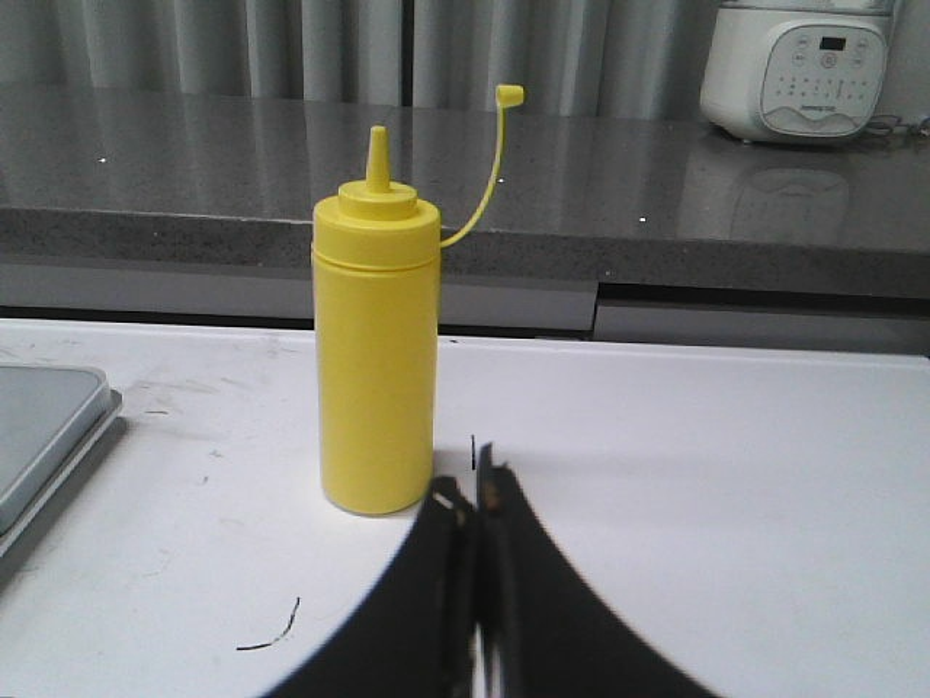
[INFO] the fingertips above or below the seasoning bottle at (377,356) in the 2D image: Below.
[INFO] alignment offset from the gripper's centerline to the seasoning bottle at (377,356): 0.045 m to the left and 0.063 m down.
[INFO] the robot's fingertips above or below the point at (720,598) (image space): Above.
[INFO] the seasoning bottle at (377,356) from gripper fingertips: 0.237 m.
